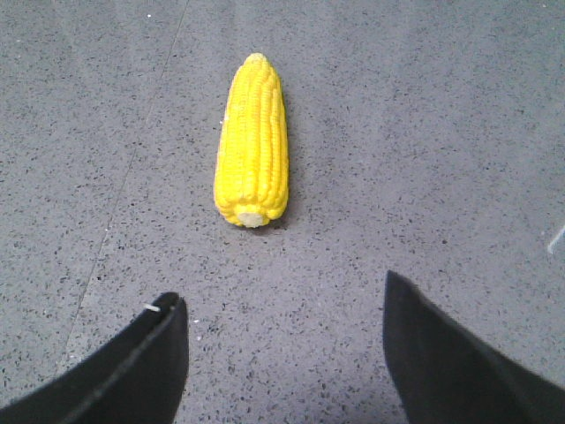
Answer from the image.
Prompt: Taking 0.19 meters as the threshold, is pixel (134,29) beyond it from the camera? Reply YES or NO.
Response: YES.

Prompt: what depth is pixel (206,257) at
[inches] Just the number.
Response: 11.5

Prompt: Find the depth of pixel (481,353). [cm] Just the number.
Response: 7.9

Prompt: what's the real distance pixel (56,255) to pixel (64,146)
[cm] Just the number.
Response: 10.4

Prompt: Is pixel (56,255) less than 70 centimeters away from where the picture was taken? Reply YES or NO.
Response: YES.

